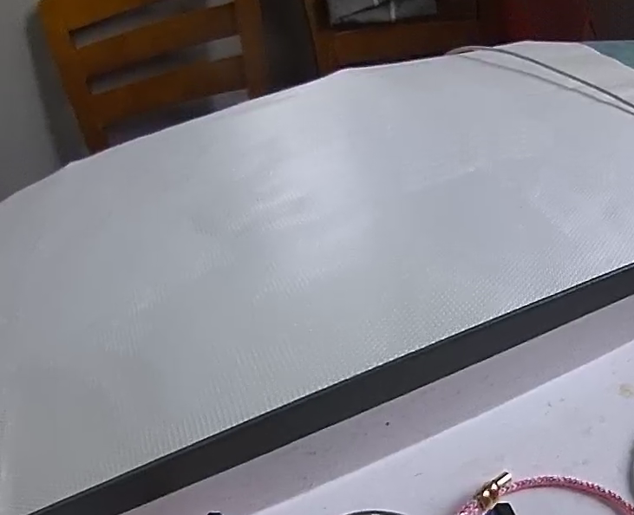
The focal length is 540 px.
The distance of the surface at (558, 421) from the surface at (504, 84) is about 315 mm.
A straight line from the surface at (612, 360) to the surface at (488, 151) would be 171 mm long.
The surface at (247, 433) and the surface at (7, 378) are 159 mm apart.
By my estimate, the surface at (504, 84) is 394 mm from the camera.
Relative to the camera, the surface at (612, 360) sits at a depth of 170 mm.
In this image, the depth of the surface at (488, 151) is roughly 308 mm.
Of the surface at (7, 378) and the surface at (247, 433), the camera is closer to the surface at (247, 433).
Of the surface at (26, 451) and the surface at (558, 421), the one with the larger depth is the surface at (26, 451).
